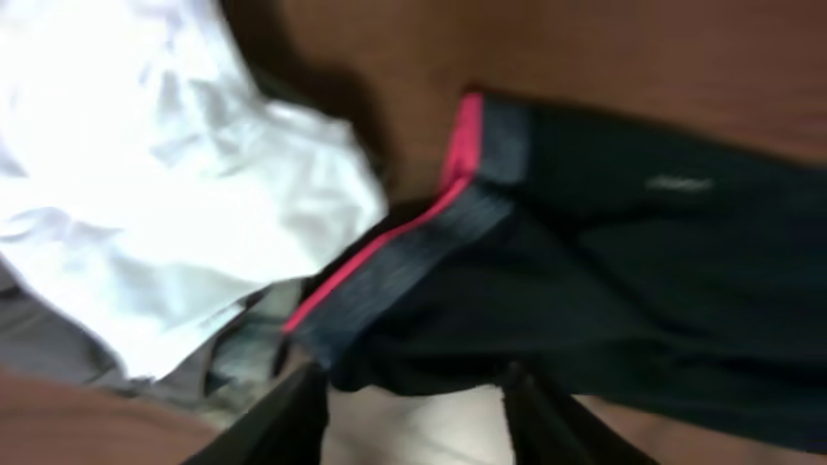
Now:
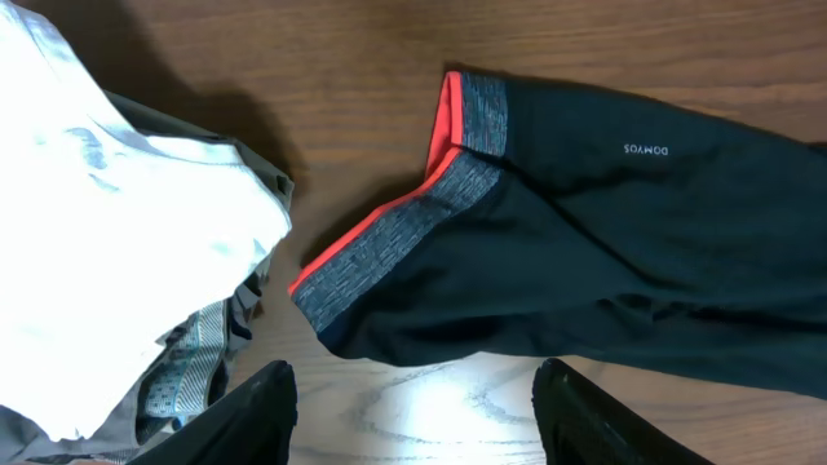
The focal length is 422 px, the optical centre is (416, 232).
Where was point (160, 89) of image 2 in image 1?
[277, 57]
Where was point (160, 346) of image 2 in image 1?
[240, 307]
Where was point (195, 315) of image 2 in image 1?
[271, 286]
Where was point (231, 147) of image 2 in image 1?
[344, 128]
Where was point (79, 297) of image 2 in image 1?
[176, 246]
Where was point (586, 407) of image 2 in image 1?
on the gripper
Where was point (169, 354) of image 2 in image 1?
[244, 317]
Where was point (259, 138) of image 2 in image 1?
[361, 121]
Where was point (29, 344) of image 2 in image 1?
[126, 280]
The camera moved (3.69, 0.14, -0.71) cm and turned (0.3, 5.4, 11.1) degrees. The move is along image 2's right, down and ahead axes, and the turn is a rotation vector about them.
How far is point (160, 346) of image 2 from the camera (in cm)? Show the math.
Same point in image 1: (240, 307)
Lens distortion: small
Without the rotation = (240, 307) rotated by (-0.3, -5.4, -11.1) degrees = (210, 351)
Shift in x = 210 - 160 = 50 px
Pixels from centre = 210 - 416 = -206 px
Depth = (focal length × move right - pixels from centre × move ahead) / shift = (422 × 3.69 - (-206) × (-0.71)) / 50 = (1557.18 - 146.26) / 50 = 1410.92 / 50 = 28.2 cm
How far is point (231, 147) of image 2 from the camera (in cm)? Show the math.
Same point in image 1: (344, 128)
Lens distortion: small
Without the rotation = (344, 128) rotated by (-0.3, -5.4, -11.1) degrees = (284, 148)
Shift in x = 284 - 231 = 53 px
Pixels from centre = 284 - 416 = -132 px
Depth = (focal length × move right - pixels from centre × move ahead) / shift = (422 × 3.69 - (-132) × (-0.71)) / 53 = (1557.18 - 93.72) / 53 = 1463.46 / 53 = 27.6 cm
